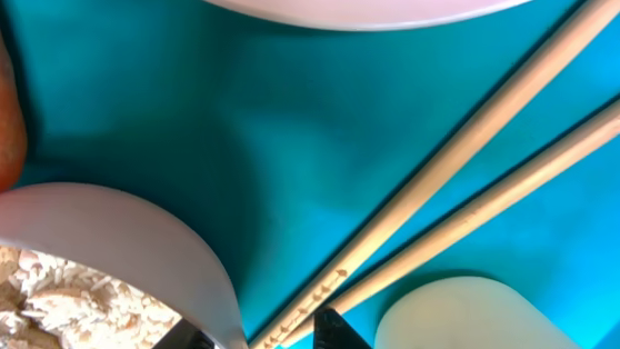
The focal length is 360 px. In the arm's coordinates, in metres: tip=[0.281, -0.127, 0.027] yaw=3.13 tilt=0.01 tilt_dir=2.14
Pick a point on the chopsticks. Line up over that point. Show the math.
Chopsticks: pixel (461, 222)
Spot straight below the gripper: (262, 248)
Error right in the picture ≈ 0.065 m
Error up in the picture ≈ 0.014 m
Picture right, in the arm's axes = (cos(yaw), sin(yaw)) = (cos(3.13), sin(3.13)) = (-1.000, 0.012)
Picture up, in the arm's axes = (-sin(yaw), cos(yaw)) = (-0.012, -1.000)
Move = error right × picture right + error up × picture up = 0.065 × (-1.000, 0.012) + 0.014 × (-0.012, -1.000) = (-0.065, -0.013) m
Target = tip + move = (0.281, -0.127) + (-0.065, -0.013) = (0.216, -0.140) m
Distance to move = √((-0.065)² + (-0.013)²) = 0.066 m
Already lined up (within 0.02 m)? 0.066 ≥ 0.02, so no
